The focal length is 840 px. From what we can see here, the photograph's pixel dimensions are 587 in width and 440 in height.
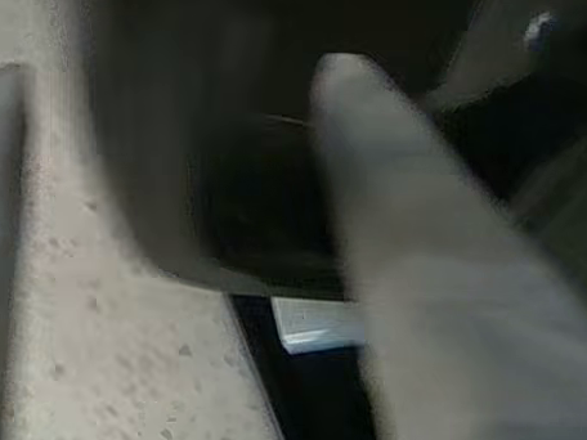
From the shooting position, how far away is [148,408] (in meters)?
0.238

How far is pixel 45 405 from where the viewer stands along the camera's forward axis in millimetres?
234

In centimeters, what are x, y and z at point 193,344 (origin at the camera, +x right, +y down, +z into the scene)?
(-2.9, 3.6, 24.8)

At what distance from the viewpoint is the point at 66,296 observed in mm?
249

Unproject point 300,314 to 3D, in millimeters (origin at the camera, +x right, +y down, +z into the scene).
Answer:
(1, 26, 243)

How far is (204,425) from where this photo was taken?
0.782 ft

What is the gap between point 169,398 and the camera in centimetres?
24.0

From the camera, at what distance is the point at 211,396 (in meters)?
0.242

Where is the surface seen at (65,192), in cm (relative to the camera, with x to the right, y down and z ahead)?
(-7.3, -0.8, 26.4)

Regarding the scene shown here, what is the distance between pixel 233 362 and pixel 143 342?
2.6 centimetres

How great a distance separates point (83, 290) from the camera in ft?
0.824

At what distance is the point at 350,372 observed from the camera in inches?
9.32

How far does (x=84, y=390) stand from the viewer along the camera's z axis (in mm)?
238
